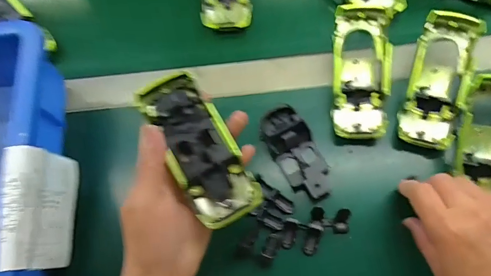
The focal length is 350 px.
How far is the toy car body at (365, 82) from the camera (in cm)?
36.7
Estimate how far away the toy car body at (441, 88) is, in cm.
36.0
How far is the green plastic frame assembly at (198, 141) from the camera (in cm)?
29.2
